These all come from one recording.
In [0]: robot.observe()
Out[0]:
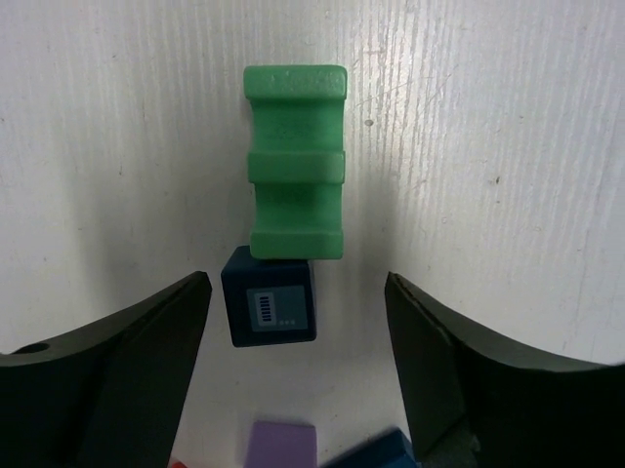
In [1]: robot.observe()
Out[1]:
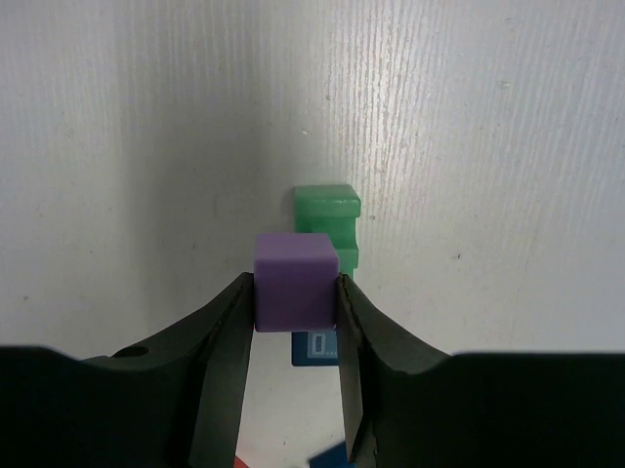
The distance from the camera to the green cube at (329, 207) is 6.8 inches.
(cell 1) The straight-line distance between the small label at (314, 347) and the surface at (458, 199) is 4.2 inches.
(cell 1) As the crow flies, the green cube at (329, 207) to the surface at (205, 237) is 2.9 inches.
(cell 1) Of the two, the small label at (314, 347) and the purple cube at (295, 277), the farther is the small label.
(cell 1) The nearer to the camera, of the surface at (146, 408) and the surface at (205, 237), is the surface at (146, 408).
